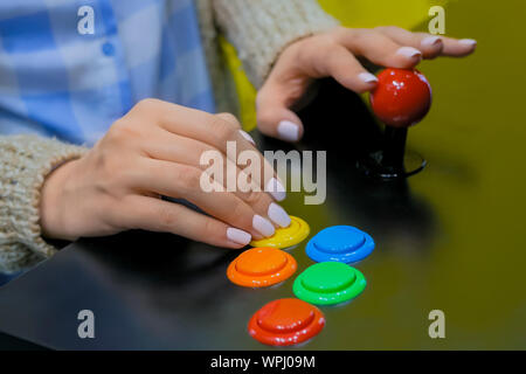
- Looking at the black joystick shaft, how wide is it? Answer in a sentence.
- To fit around the black joystick shaft, the fingers should spread 0.5 in.
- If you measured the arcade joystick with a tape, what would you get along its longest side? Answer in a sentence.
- Tip to tip, the arcade joystick measures about 2.5 in.
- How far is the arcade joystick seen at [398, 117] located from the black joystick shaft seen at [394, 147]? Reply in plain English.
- Straight-line distance, the arcade joystick seen at [398, 117] to the black joystick shaft seen at [394, 147]: 0.9 in.
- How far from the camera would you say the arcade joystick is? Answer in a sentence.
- The picture puts the arcade joystick at a depth of 17.9 in.
